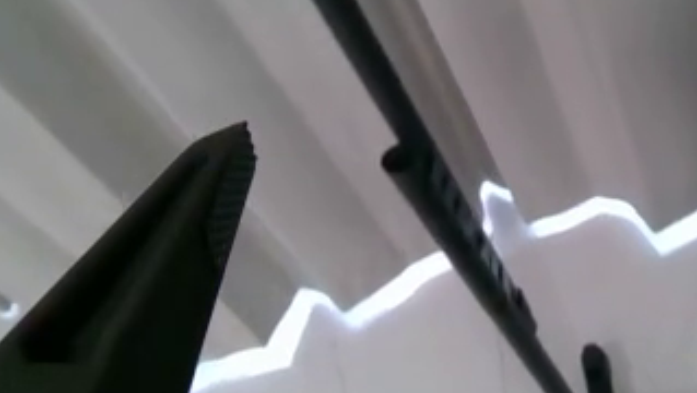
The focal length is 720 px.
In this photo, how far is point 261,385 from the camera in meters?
1.304

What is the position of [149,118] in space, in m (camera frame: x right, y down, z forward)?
(-0.278, -0.112, 1.073)

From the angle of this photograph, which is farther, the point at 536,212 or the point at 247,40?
the point at 536,212

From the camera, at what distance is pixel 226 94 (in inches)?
40.48

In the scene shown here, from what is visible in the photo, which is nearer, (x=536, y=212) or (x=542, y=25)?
(x=542, y=25)

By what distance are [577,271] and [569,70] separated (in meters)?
0.358

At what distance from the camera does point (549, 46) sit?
94.3 cm

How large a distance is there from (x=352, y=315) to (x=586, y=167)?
0.493 m

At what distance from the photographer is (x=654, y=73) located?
93.9cm

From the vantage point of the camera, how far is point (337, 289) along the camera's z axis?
1322 millimetres

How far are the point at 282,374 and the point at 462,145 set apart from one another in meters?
0.520

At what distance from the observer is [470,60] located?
3.227ft

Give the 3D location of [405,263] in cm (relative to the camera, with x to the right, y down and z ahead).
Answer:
(11.0, 12.3, 131.3)

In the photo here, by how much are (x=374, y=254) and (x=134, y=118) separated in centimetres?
47.0

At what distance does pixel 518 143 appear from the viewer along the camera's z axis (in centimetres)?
110.1

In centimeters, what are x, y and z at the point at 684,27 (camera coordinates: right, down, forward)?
(44.3, -22.3, 86.8)

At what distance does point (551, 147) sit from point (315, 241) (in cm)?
45.2

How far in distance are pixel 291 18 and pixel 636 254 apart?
2.175ft

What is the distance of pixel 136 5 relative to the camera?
0.915 metres

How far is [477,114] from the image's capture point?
1061mm
